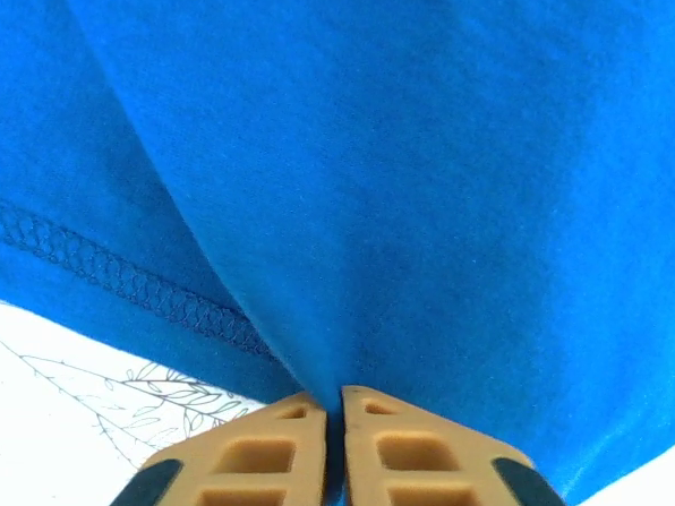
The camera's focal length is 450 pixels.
<question>Camera distance of the point at (208, 6) in inches?</question>
<answer>Approximately 2.8in</answer>
<question>Camera distance of the point at (53, 344) in inches?</question>
<answer>Approximately 3.4in</answer>
<question>Camera distance of the point at (583, 222) in inches?</question>
<answer>Approximately 3.9in</answer>
<question>Camera distance of the point at (672, 200) in inches?</question>
<answer>Approximately 4.2in</answer>
<question>Camera distance of the point at (656, 466) in inches?</question>
<answer>Approximately 5.7in</answer>
